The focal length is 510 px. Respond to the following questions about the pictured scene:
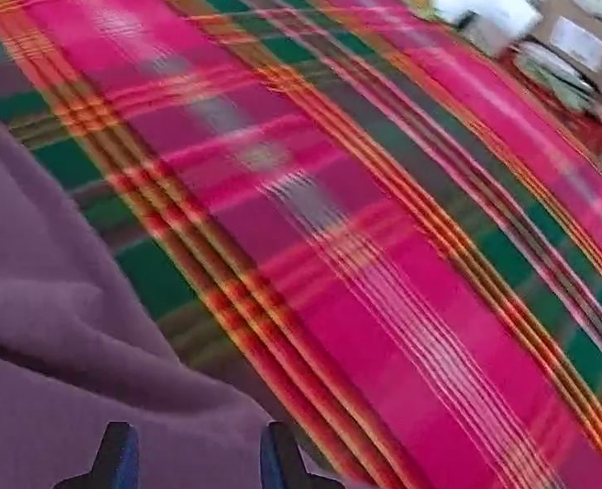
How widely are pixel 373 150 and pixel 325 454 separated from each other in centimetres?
18.8

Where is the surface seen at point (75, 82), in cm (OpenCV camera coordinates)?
(-12.2, -9.5, 25.7)

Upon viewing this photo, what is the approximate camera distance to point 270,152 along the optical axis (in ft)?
0.879

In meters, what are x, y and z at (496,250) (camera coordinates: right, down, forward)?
(0.117, 0.001, 0.289)

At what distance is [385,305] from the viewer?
22.9 cm

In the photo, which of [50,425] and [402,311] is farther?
[402,311]

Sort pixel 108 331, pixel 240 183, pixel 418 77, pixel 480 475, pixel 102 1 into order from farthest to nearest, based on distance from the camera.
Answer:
1. pixel 418 77
2. pixel 102 1
3. pixel 240 183
4. pixel 480 475
5. pixel 108 331

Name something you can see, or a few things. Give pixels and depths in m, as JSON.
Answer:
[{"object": "bare plaid bed cover", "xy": [372, 200], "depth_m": 0.272}]

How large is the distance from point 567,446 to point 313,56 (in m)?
0.297

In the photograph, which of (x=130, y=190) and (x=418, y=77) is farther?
(x=418, y=77)

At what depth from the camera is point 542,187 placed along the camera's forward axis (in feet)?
1.197

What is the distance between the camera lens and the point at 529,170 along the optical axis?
37.3cm

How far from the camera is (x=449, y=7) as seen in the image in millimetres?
1299

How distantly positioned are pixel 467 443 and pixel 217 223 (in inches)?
5.76

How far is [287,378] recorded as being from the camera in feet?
0.619

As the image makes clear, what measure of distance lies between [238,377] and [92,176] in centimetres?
11.4

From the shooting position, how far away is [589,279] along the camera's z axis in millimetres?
316

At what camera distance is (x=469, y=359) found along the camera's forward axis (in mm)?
228
